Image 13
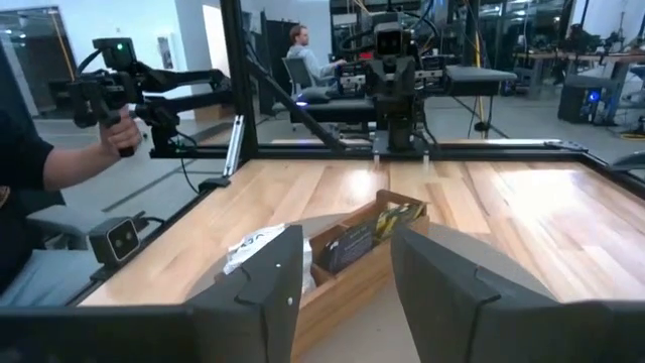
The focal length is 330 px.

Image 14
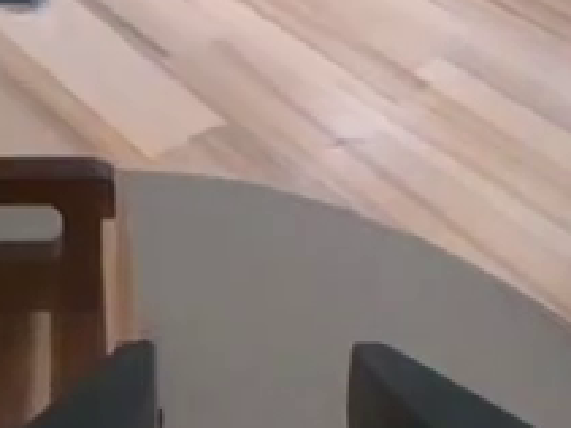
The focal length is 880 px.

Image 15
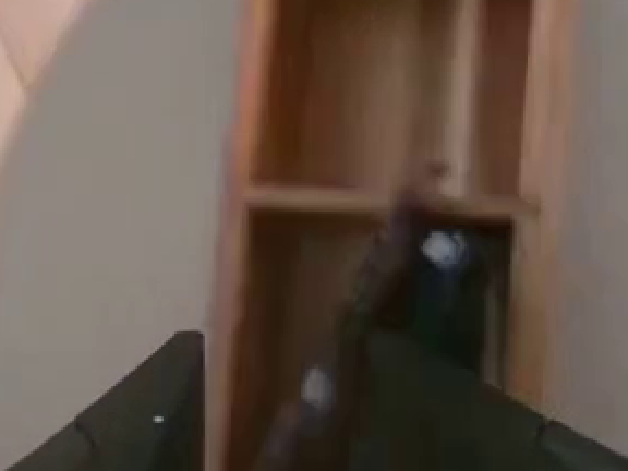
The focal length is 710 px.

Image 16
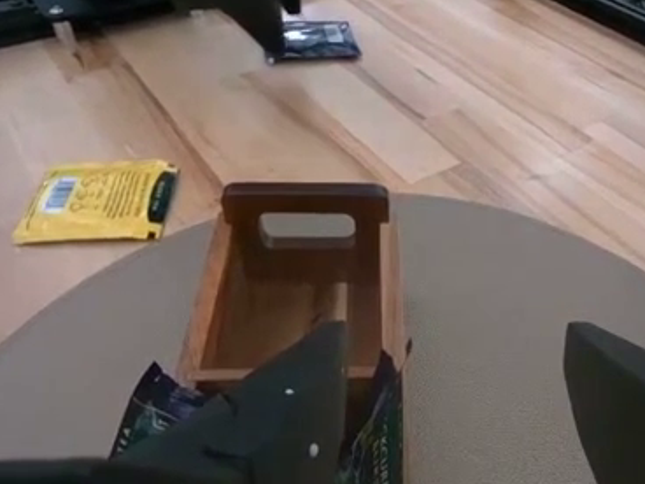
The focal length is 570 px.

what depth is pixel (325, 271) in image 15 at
21cm
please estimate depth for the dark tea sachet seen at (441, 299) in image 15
15cm
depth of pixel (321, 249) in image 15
21cm
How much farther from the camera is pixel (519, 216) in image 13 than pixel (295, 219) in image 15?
29cm
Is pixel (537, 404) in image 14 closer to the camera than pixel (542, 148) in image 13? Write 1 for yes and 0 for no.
1
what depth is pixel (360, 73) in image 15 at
21cm
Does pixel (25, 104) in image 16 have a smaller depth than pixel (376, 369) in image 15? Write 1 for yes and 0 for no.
0
